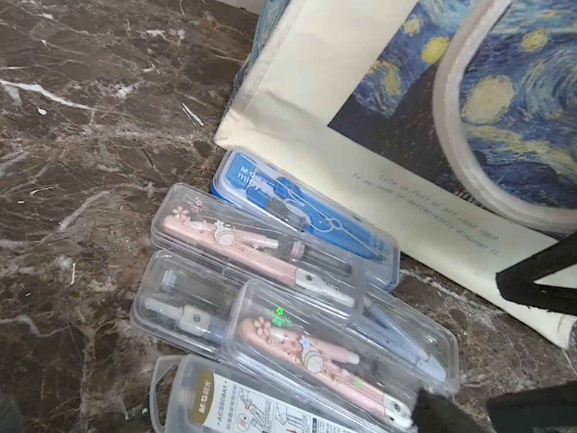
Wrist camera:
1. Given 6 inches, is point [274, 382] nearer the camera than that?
No
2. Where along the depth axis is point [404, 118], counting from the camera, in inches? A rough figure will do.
About 11 inches
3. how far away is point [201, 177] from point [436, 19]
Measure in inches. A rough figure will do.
About 7 inches
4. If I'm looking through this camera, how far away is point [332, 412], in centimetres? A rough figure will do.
About 22 centimetres
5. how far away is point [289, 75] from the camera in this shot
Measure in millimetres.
About 267 millimetres
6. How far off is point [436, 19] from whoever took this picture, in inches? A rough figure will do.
About 9 inches
